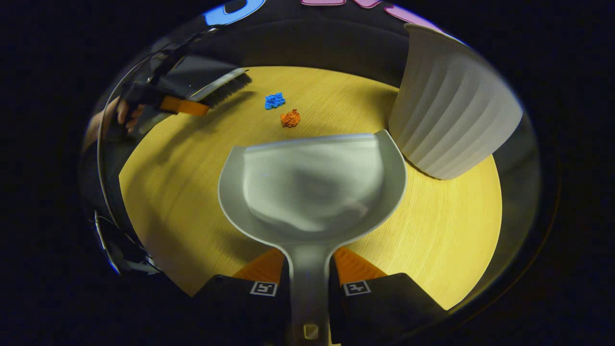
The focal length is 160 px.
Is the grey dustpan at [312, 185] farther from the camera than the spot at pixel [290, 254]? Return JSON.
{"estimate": true}
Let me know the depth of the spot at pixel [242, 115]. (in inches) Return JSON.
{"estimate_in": 11.0}
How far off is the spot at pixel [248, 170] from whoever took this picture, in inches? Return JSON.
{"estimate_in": 7.1}
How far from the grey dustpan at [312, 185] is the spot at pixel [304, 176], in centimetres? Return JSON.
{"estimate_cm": 1.5}
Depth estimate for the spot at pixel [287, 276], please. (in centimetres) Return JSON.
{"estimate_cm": 8.2}
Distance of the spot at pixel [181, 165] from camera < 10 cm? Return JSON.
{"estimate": false}
